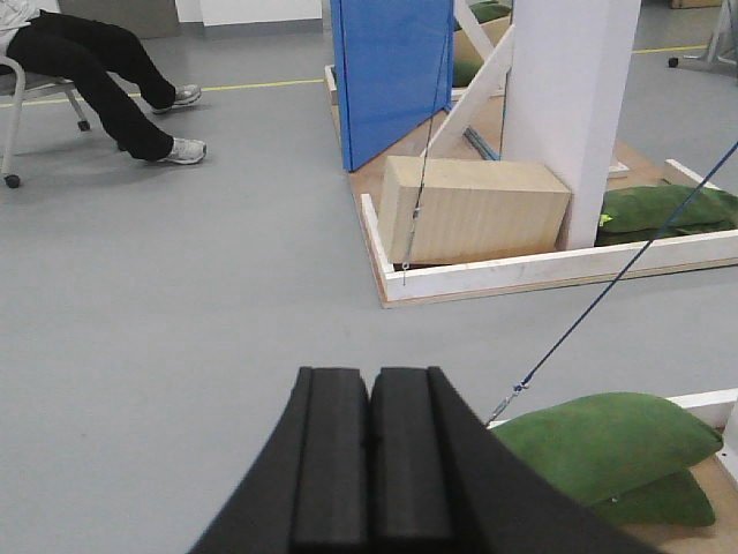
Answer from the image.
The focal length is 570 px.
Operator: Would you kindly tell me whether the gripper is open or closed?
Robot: It looks closed.
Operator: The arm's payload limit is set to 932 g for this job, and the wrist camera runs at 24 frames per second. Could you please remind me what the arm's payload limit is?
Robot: The arm's payload limit is 932 g.
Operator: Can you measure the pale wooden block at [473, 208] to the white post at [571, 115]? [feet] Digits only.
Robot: 1.2
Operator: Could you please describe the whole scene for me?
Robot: The view looks across a smooth grey floor toward wooden bases edged with white boards, which hold green bags, a pale wooden block and upright blue and white structures. Dark cords stretch down to the bases. At the upper left, the legs of a seated person in black trousers are visible.
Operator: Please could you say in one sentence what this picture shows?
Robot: It shows a dark gripper in an indoor space with a grey floor, some wooden structures on white-edged bases, and part of a seated person.
